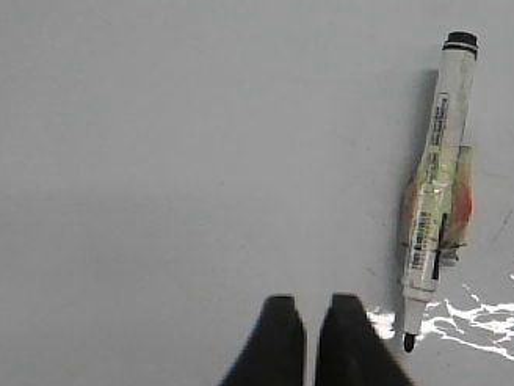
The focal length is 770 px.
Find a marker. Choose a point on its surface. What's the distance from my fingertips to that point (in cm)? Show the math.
Where the fingertips would meet: at (310, 351), depth ≈ 11.6 cm
Marker: at (439, 162), depth ≈ 32.5 cm
Ahead = object depth − fingertip depth = 32.5 − 11.6 = 20.9 cm
Right of the fingertips ≈ 5.4 cm
Down from the fingertips ≈ -2.0 cm
Total distance = √(ahead² + right² + down²) = √(20.9² + 5.4² + (-2.0)²) = 21.7 cm
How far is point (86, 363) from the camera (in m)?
0.33
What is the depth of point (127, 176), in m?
0.35
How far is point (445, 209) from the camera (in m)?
0.32
